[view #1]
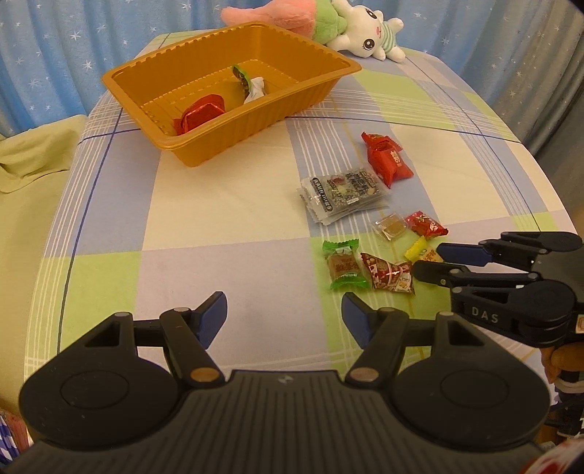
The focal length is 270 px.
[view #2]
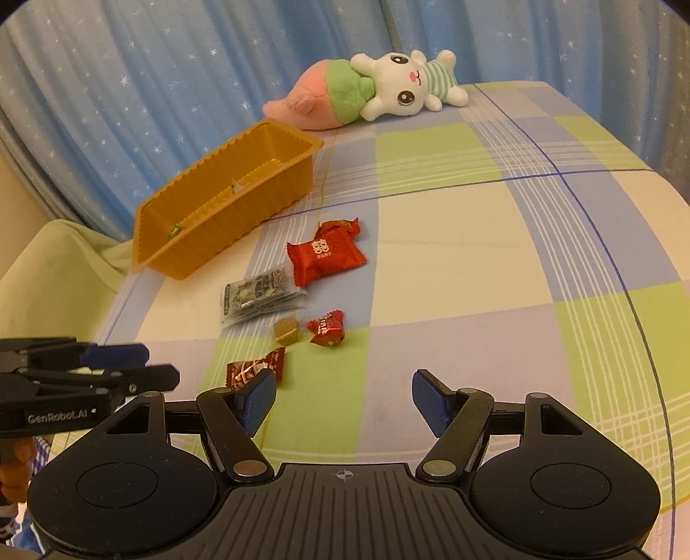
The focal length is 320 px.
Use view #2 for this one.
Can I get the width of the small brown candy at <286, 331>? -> About 24 mm
